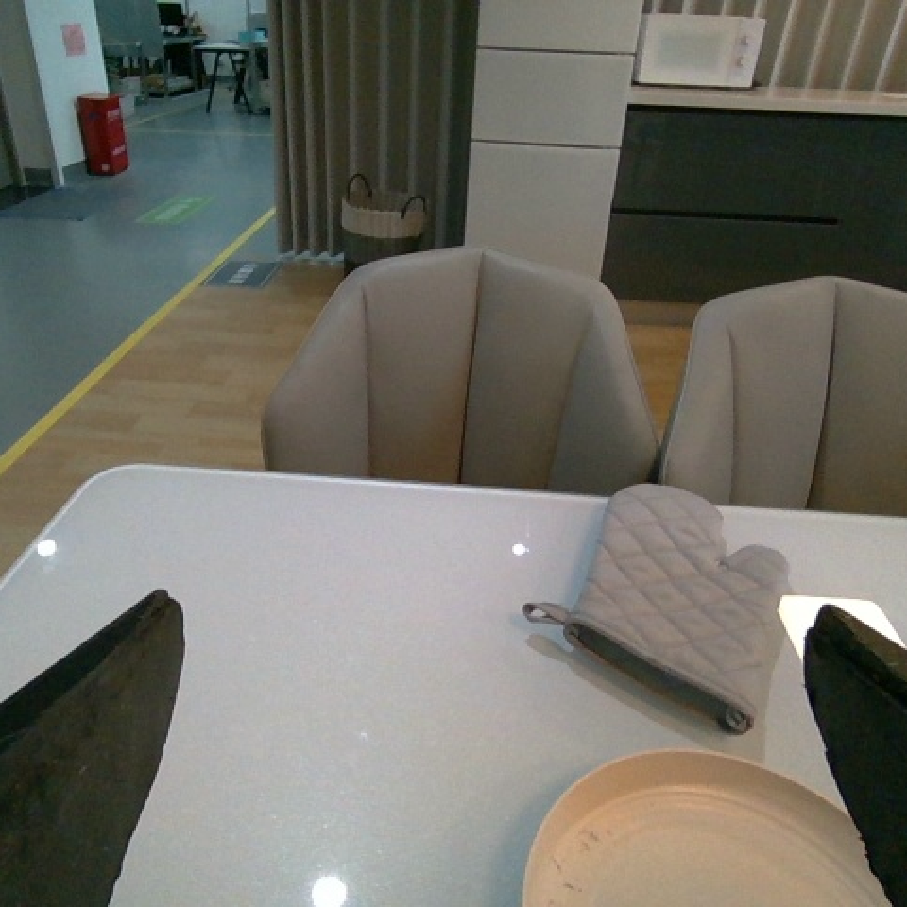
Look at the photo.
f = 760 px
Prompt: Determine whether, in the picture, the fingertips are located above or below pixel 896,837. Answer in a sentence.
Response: In the picture, the fingertips are above pixel 896,837.

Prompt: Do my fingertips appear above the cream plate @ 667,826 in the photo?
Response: Yes.

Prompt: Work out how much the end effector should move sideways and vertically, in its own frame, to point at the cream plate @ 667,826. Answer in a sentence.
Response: Move 137 mm to the right and 337 mm down.

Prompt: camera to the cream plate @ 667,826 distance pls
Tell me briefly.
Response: 442 mm, roughly.

